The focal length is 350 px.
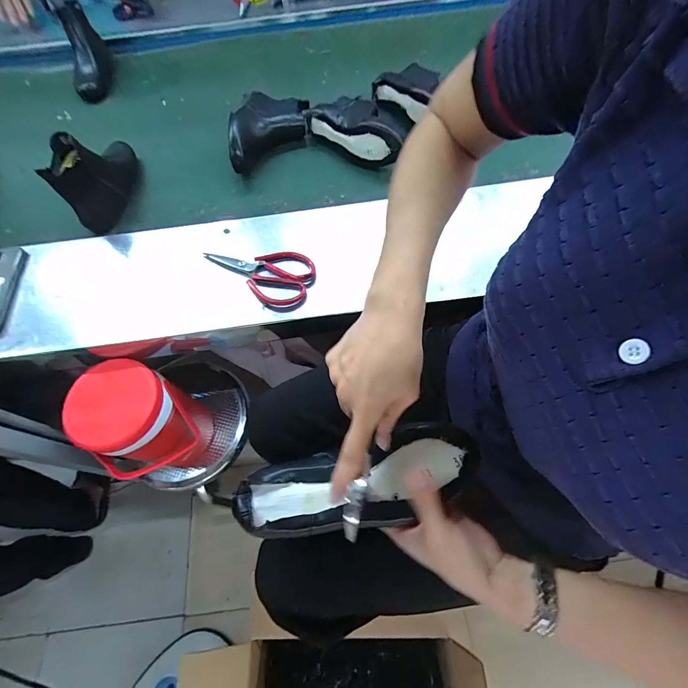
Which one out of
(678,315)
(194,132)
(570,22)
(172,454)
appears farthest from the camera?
(194,132)

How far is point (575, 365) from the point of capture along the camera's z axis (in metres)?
0.197

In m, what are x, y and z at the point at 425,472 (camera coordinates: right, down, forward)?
(0.076, 0.121, 0.331)

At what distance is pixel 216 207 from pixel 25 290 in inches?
14.01

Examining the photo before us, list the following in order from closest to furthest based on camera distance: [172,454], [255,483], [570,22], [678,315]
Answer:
[678,315] < [570,22] < [255,483] < [172,454]

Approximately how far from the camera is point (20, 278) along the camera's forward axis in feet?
1.960

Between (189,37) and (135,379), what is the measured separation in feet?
3.174

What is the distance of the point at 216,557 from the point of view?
1.111 metres

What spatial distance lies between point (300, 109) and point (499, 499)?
83.6cm

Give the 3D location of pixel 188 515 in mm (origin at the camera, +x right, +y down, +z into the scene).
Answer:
(-521, 573, 1180)

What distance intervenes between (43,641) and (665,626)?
148.7cm

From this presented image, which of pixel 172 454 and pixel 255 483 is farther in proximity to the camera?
pixel 172 454

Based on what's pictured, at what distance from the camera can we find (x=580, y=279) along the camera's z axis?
0.604 ft

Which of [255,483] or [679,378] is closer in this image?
[679,378]

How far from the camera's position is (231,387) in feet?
2.676

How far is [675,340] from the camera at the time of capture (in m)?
0.164

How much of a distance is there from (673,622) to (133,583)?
4.322 ft

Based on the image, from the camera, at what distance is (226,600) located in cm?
105.3

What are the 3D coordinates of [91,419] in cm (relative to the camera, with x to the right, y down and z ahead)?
(-38.4, 11.5, 53.4)

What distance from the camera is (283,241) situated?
63.6cm

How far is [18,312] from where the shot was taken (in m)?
0.581

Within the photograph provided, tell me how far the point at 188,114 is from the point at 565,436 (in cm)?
108.2

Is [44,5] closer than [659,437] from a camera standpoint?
No
